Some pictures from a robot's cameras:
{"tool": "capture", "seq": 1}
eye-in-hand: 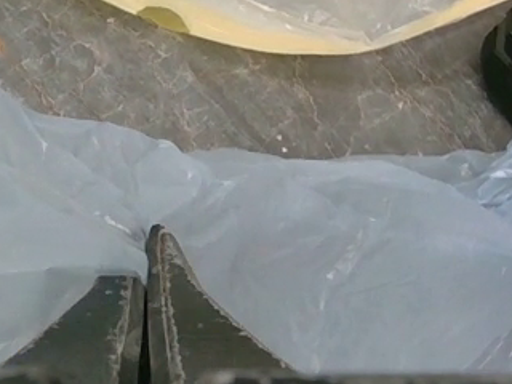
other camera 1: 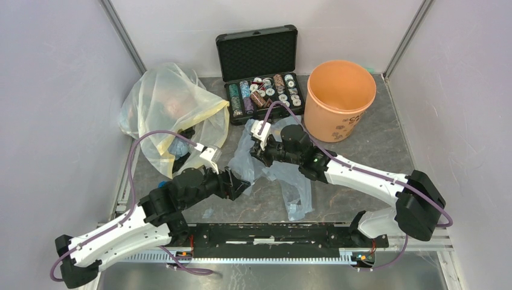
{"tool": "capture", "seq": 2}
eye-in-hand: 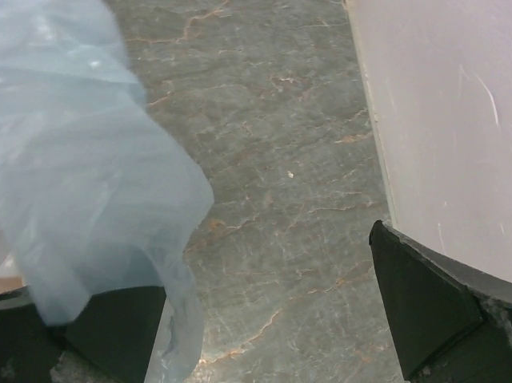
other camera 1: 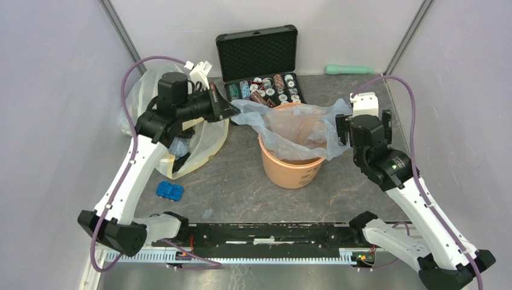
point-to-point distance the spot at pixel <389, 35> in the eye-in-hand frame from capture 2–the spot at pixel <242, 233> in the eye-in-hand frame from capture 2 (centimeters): 39.7
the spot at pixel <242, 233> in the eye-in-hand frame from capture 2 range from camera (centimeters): 43.1
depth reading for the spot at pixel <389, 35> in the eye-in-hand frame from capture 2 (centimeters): 54.0
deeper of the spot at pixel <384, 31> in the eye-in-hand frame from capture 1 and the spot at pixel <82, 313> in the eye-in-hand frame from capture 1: spot at pixel <384, 31> in the eye-in-hand frame from capture 1
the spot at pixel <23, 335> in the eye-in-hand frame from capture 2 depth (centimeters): 6.3
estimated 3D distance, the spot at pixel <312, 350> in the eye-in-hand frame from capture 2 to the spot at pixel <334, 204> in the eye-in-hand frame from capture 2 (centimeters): 19.0
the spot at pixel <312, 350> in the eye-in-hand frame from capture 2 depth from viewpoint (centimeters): 41.4
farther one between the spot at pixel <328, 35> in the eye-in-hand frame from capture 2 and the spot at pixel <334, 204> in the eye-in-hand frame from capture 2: spot at pixel <328, 35> in the eye-in-hand frame from capture 2
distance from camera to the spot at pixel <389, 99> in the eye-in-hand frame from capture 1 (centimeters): 39.5
